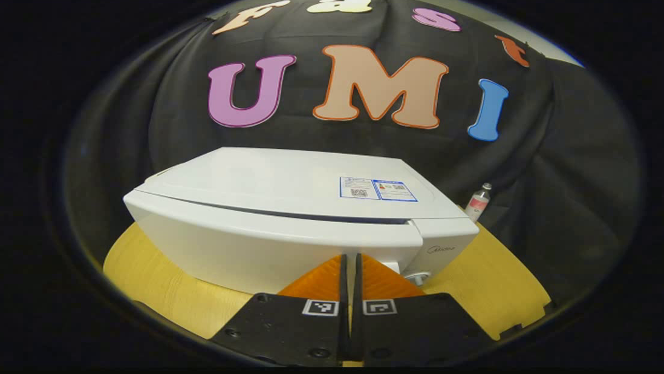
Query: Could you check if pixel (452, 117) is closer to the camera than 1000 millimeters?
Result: yes
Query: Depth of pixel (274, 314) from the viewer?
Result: approximately 6.4 centimeters
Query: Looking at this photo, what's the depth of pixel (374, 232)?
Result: approximately 14.1 centimeters
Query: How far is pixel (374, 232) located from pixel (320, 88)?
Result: approximately 45.1 centimeters
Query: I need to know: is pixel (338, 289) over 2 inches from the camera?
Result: yes
